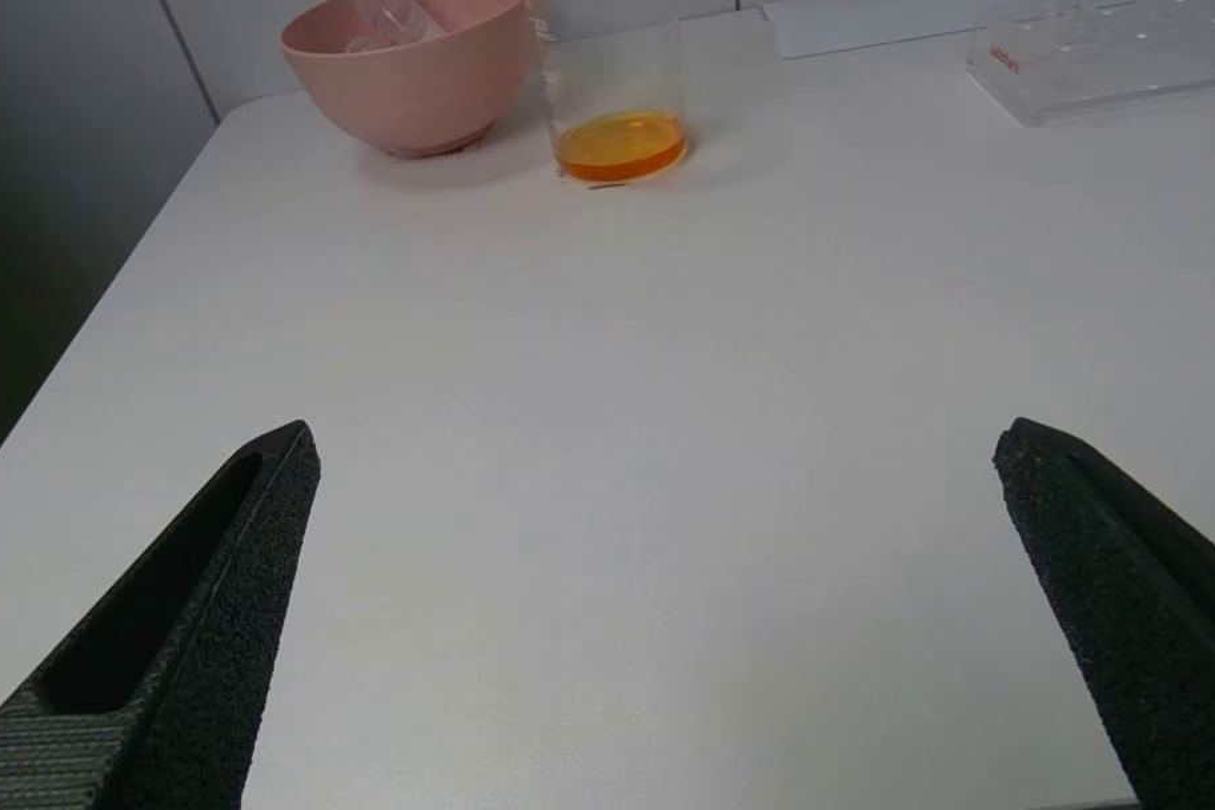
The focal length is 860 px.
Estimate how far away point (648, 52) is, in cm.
43.1
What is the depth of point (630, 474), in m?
0.300
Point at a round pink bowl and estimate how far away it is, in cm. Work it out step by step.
Position in the image: (417, 97)
Endpoints: (299, 77), (524, 77)
Apparent size = 524 − 299 = 225 px
Real size ≈ 12.4 cm
Distance = focal length × real size / apparent size = 860 × 12.4 / 225 = 47.4 cm
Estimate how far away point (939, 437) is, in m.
0.289
